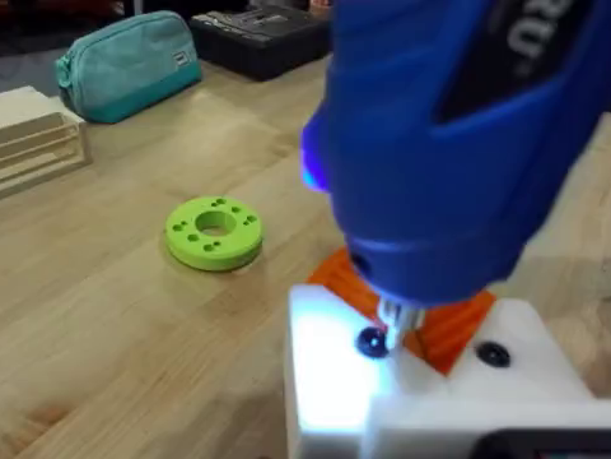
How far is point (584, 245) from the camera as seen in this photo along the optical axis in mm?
518

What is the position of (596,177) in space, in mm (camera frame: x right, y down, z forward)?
(382, -68, 645)

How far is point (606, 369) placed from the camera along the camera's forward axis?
387 mm

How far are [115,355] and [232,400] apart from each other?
0.090 m

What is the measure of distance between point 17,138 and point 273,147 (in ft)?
0.936

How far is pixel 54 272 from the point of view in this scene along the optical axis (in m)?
0.369

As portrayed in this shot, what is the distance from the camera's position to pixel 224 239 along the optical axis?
1.318ft

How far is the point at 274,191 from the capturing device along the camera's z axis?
0.508m

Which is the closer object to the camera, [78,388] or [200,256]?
[78,388]

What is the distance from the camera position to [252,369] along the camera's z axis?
1.082 ft

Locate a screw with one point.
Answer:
[374,343]

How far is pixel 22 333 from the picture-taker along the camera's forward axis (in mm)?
319

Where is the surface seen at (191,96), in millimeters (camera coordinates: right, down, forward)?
(-166, -194, 666)

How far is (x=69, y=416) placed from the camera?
0.917 feet

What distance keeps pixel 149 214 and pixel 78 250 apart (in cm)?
7.8

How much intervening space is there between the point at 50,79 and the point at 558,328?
141.5 cm

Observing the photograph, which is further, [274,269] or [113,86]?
[113,86]

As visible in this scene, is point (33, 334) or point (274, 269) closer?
point (33, 334)
